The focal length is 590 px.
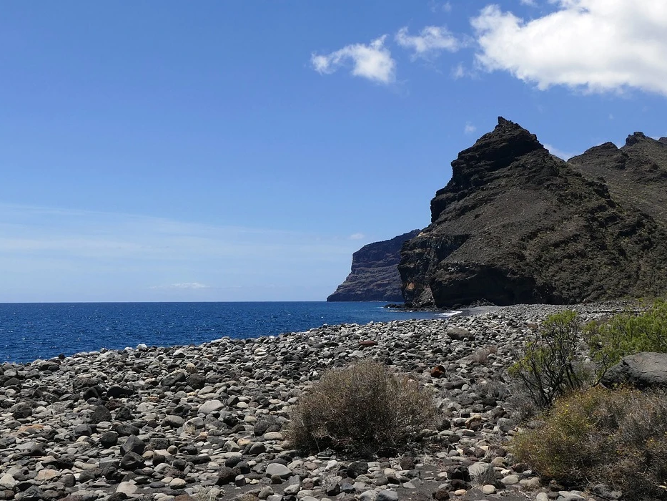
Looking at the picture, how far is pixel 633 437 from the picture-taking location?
569cm

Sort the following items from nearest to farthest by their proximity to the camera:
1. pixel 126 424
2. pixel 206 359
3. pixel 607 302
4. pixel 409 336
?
pixel 126 424
pixel 206 359
pixel 409 336
pixel 607 302

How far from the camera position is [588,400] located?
6.38 meters

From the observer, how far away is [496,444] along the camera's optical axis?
7461 mm

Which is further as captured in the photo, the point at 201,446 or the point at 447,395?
the point at 447,395

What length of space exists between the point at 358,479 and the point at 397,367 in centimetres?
763

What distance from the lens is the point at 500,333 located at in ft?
69.8

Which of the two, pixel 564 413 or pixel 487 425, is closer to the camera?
pixel 564 413

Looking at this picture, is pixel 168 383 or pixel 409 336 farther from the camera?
pixel 409 336

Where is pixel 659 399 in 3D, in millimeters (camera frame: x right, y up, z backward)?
(3258, -1493, -5998)

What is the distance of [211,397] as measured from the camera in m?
11.2

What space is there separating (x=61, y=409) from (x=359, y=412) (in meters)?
6.11

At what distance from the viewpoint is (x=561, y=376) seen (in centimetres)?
863

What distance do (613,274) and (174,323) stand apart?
56.8 m

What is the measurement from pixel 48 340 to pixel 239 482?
4547 centimetres

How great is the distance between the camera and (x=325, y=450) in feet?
25.2

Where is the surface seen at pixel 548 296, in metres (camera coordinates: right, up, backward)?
(28.42, -6.12, -78.87)

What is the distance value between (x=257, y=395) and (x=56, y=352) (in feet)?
90.1

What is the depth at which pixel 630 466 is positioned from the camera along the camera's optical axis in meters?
5.43

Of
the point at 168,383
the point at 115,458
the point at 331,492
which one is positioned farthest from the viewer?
the point at 168,383

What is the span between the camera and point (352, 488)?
6.05m

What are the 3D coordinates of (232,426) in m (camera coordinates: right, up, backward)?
(-1.58, -2.76, -9.19)

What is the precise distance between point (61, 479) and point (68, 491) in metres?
0.41
